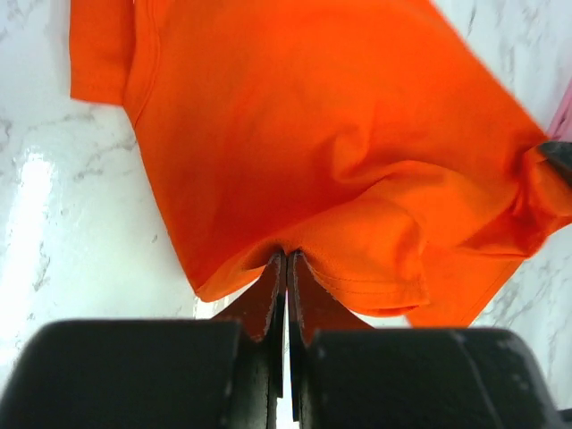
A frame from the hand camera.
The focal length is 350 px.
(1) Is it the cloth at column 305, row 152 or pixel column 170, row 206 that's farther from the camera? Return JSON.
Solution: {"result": "cloth at column 305, row 152"}
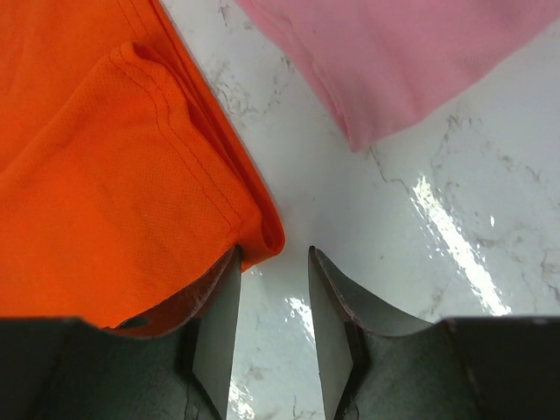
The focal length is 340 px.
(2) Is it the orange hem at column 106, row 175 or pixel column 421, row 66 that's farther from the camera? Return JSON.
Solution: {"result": "orange hem at column 106, row 175"}
